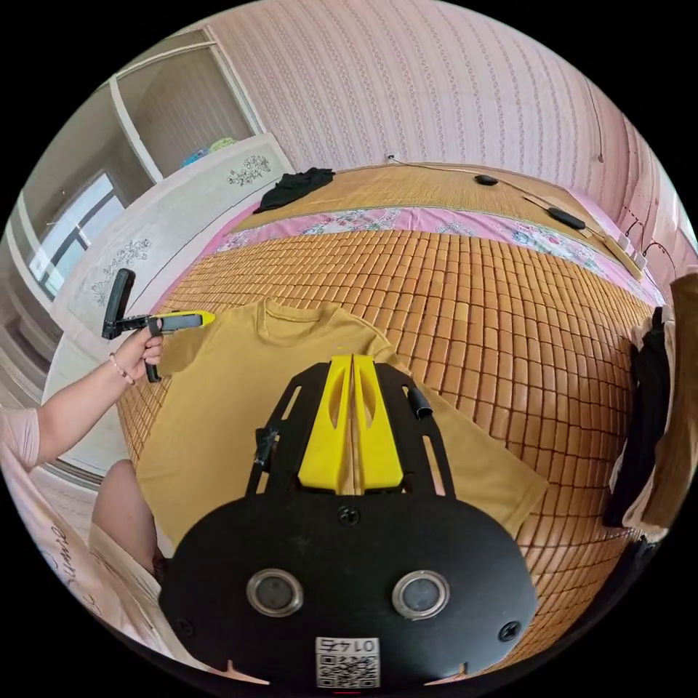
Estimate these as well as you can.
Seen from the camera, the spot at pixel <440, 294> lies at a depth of 34.2 centimetres.
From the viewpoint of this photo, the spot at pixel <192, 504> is 24.2 centimetres away.
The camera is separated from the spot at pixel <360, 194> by 75.9 centimetres.
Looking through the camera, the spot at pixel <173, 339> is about 53.9 centimetres away.
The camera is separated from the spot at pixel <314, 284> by 45.3 centimetres.
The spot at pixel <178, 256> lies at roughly 88.9 centimetres from the camera.
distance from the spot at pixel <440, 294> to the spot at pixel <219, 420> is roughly 46.6 centimetres
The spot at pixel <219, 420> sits 32.4 centimetres from the camera.
